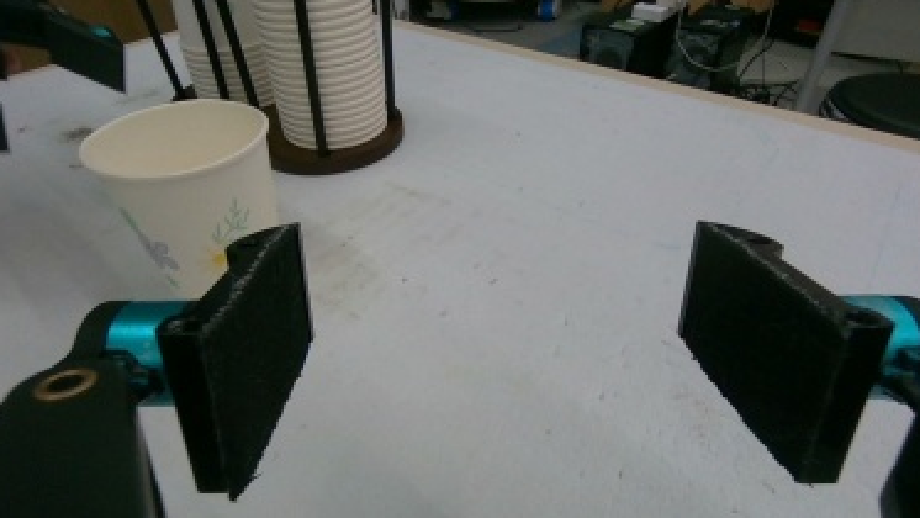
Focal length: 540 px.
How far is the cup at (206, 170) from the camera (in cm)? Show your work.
Physical size ≈ 6.7 cm
Edge pixels: (129, 224), (268, 129)
Size in pixels = √((268 - 129)² + (224 - 129)²) = 168 px
Depth = focal length · physical size / size in pixels = 540 · 6.7 / 168 = 21.5 cm
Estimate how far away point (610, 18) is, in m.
1.530
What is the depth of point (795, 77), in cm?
186.0
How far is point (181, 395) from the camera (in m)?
0.073
